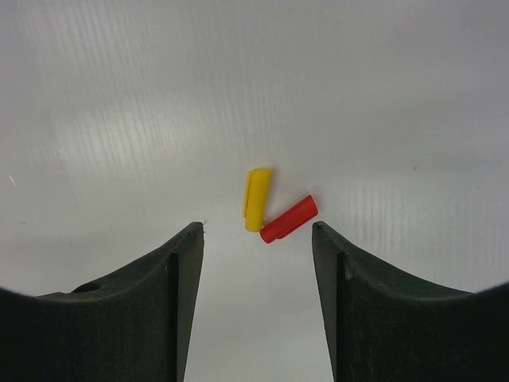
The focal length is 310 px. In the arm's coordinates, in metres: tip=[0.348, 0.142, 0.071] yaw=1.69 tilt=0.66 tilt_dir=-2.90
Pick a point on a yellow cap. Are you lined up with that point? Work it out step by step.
Yellow cap: pixel (258, 178)
Spot straight below the gripper: (265, 202)
Error right in the image ≈ -0.004 m
Error up in the image ≈ 0.016 m
Image right, in the arm's axes = (cos(yaw), sin(yaw)) = (cos(1.69), sin(1.69)) = (-0.119, 0.993)
Image up, in the arm's axes = (-sin(yaw), cos(yaw)) = (-0.993, -0.119)
Move = error right · image right + error up · image up = -0.004 · (-0.119, 0.993) + 0.016 · (-0.993, -0.119) = (-0.015, -0.006) m
Target = tip + move = (0.348, 0.142) + (-0.015, -0.006) = (0.333, 0.136) m
Distance to move = √((-0.015)² + (-0.006)²) = 0.016 m
Lined up (within 0.02 m)? 0.016 < 0.02, so yes
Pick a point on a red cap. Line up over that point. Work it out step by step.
Red cap: pixel (305, 210)
Spot straight below the gripper: (265, 202)
Error right in the image ≈ 0.025 m
Error up in the image ≈ -0.005 m
Image right, in the arm's axes = (cos(yaw), sin(yaw)) = (cos(1.69), sin(1.69)) = (-0.119, 0.993)
Image up, in the arm's axes = (-sin(yaw), cos(yaw)) = (-0.993, -0.119)
Move = error right · image right + error up · image up = 0.025 · (-0.119, 0.993) + (-0.005) · (-0.993, -0.119) = (0.002, 0.025) m
Target = tip + move = (0.348, 0.142) + (0.002, 0.025) = (0.350, 0.167) m
Distance to move = √(0.002² + 0.025²) = 0.025 m
Already lined up (within 0.02 m)? 0.025 ≥ 0.02, so no
